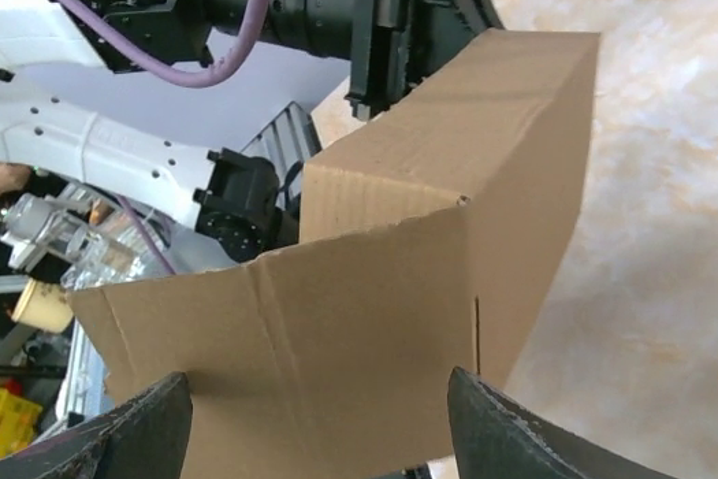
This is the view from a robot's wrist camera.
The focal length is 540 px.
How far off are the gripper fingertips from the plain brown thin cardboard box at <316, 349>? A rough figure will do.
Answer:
My estimate: 1cm.
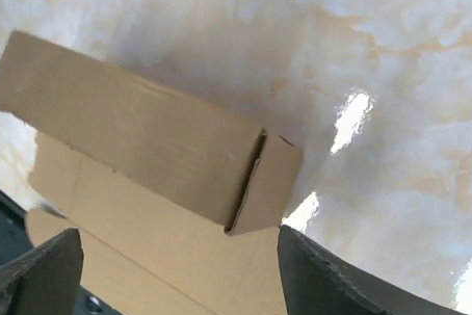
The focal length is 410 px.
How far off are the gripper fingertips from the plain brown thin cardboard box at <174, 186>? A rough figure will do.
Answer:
My estimate: 5cm.
